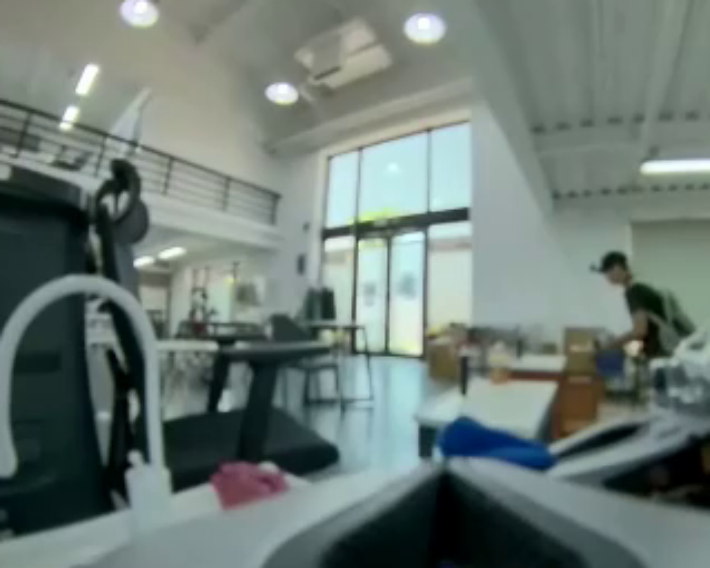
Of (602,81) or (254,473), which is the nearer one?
(254,473)

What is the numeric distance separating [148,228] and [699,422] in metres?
1.265

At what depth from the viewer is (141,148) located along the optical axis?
514.8cm

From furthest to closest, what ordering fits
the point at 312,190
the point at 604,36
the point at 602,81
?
the point at 312,190 > the point at 602,81 > the point at 604,36

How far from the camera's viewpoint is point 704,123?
178.1 centimetres

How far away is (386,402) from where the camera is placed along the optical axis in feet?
9.761

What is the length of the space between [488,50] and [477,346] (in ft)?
11.875

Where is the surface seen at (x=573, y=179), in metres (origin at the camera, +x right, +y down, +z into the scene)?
(2.704, -1.401, 3.599)

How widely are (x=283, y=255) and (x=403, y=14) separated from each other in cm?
486.1

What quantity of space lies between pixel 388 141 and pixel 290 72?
7.631ft

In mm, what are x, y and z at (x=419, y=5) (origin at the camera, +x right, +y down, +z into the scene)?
(715, -4069, 4099)

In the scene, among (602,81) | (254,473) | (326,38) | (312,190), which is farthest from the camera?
(312,190)

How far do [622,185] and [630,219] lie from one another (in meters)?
0.490

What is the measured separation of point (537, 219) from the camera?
14.062ft

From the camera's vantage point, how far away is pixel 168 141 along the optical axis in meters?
5.503

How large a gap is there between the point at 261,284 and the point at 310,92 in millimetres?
3822

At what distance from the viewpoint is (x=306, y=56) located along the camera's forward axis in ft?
16.952

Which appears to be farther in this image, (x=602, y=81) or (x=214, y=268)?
(x=214, y=268)

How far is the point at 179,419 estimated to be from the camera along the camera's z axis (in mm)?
1032

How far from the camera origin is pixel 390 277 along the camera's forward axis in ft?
19.483

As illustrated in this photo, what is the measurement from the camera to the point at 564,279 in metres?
4.004

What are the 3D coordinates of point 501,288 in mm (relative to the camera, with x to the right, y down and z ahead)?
(2088, 52, 4492)

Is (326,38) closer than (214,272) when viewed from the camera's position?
Yes
